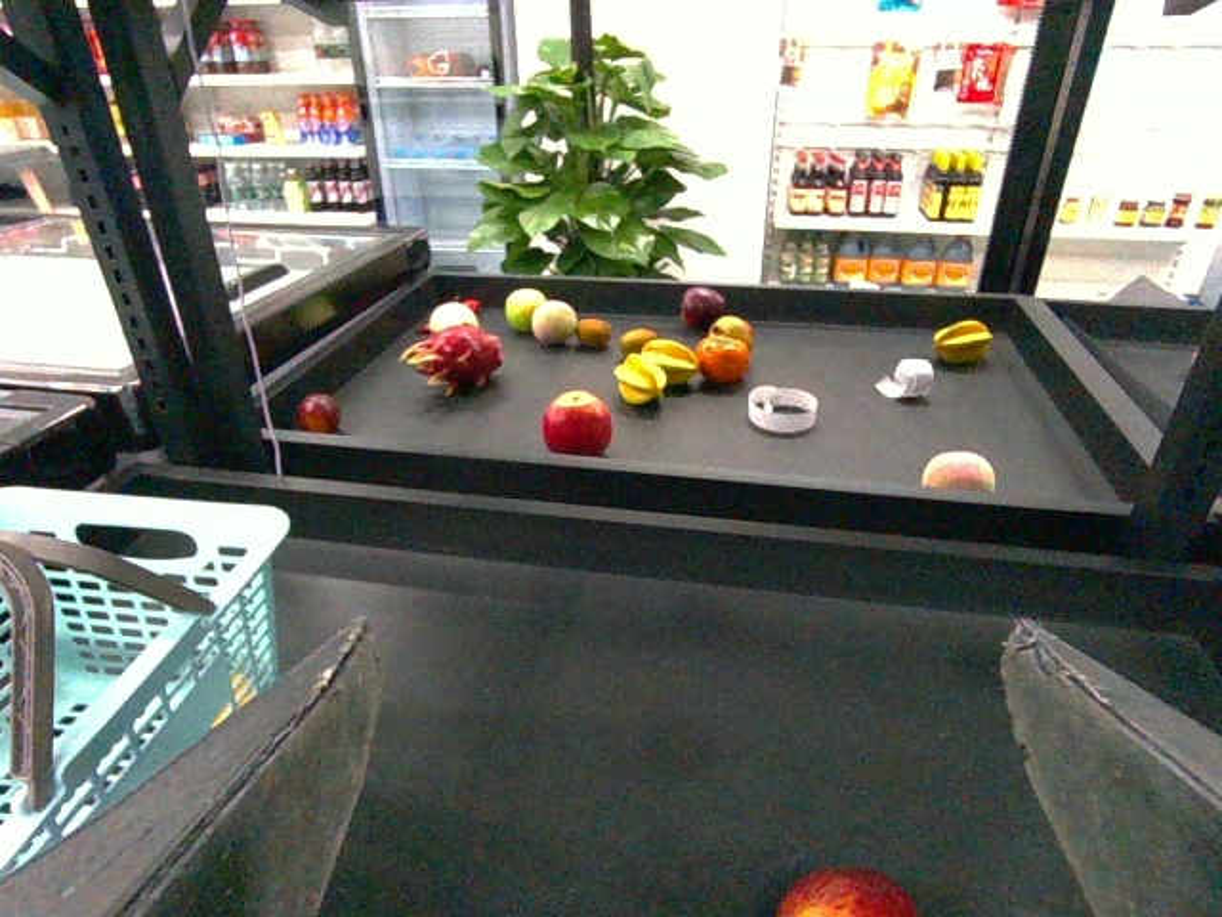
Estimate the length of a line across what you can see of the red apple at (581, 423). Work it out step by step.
Physical span ~ 9.0 cm
Edge pixels: (543, 423), (611, 423)
Apparent span = 611 - 543 = 68 px
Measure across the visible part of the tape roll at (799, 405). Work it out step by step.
Physical span ~ 9.5 cm
Edge pixels: (750, 407), (816, 414)
Apparent span = sqrt((816 - 750)**2 + (414 - 407)**2) = 66 px
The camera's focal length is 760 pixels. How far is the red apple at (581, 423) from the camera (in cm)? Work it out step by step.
Distance = focal length * physical span / apparent span = 760 * 9.0 / 68 = 100.6 cm
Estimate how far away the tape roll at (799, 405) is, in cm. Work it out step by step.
Distance = focal length * physical span / apparent span = 760 * 9.5 / 66 = 109.4 cm
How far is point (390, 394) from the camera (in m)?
1.20
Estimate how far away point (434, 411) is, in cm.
114.1
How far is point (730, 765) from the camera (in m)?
0.60
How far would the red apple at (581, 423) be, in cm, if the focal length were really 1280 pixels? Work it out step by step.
Distance = focal length * physical span / apparent span = 1280 * 9.0 / 68 = 169.4 cm
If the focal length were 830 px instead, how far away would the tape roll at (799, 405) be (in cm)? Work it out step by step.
Distance = focal length * physical span / apparent span = 830 * 9.5 / 66 = 119.5 cm
